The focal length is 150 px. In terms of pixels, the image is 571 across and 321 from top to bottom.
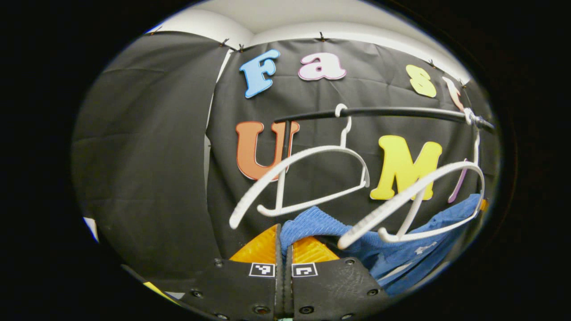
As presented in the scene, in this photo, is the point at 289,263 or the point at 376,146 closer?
the point at 289,263

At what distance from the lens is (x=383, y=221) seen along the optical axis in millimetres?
419

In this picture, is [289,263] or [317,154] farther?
[317,154]

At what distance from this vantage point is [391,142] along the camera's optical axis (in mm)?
433

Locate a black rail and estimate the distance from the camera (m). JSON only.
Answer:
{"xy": [392, 111], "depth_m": 0.153}

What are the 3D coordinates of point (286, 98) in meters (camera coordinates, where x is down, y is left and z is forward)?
(-0.327, -0.007, 0.576)

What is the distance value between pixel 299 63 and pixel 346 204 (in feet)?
2.528

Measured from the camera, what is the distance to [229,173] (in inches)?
25.79

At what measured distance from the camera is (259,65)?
0.596 metres

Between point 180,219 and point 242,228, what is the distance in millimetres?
327

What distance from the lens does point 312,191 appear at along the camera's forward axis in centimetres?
54.3

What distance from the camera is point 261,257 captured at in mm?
75

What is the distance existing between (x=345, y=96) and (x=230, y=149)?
59.4 cm

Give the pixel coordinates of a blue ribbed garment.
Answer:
(312, 224)

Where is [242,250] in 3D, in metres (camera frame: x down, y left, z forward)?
(0.073, 0.031, 0.082)

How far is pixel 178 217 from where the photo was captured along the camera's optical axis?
1.656 feet

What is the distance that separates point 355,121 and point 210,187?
2.598 feet

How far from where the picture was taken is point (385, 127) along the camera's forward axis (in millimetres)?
446
